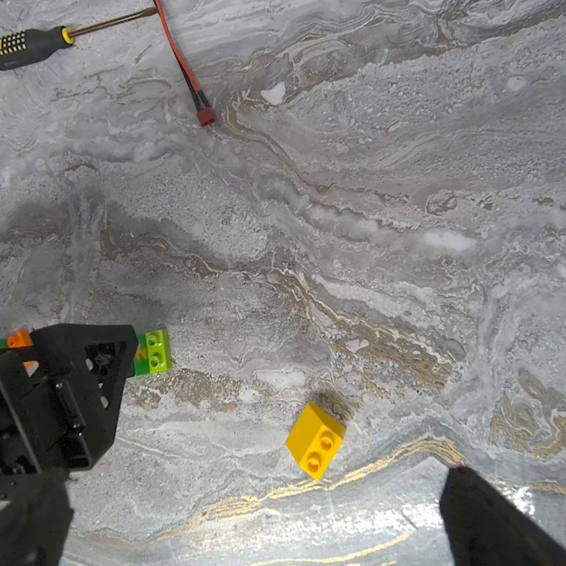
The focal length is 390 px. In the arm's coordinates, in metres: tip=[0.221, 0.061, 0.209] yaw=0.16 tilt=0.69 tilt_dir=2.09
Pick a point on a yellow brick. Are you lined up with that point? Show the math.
Yellow brick: pixel (316, 441)
Going straight down, the gripper lands at: (340, 395)
Gap right in the image ≈ -0.014 m
Gap up in the image ≈ -0.025 m
Image right, in the arm's axes = (cos(yaw), sin(yaw)) = (cos(0.16), sin(0.16)) = (0.987, 0.159)
Image up, in the arm's axes = (-sin(yaw), cos(yaw)) = (-0.159, 0.987)
Move = gap right × image right + gap up × image up = -0.014 × (0.987, 0.159) + (-0.025) × (-0.159, 0.987) = (-0.010, -0.027) m
Goal = tip + move = (0.221, 0.061) + (-0.010, -0.027) = (0.211, 0.034) m
Distance to move = √((-0.010)² + (-0.027)²) = 0.029 m
Lined up (within 0.02 m)? 0.029 ≥ 0.02, so no
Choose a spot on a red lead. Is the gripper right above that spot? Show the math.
Red lead: pixel (180, 53)
Going straight down, the gripper lands at: (340, 395)
Gap right in the image ≈ -0.141 m
Gap up in the image ≈ 0.287 m
Image right, in the arm's axes = (cos(yaw), sin(yaw)) = (cos(0.16), sin(0.16)) = (0.987, 0.159)
Image up, in the arm's axes = (-sin(yaw), cos(yaw)) = (-0.159, 0.987)
Move = gap right × image right + gap up × image up = -0.141 × (0.987, 0.159) + 0.287 × (-0.159, 0.987) = (-0.185, 0.261) m
Goal = tip + move = (0.221, 0.061) + (-0.185, 0.261) = (0.036, 0.322) m
Distance to move = √((-0.185)² + 0.261²) = 0.320 m
Lined up (within 0.02 m)? 0.320 ≥ 0.02, so no
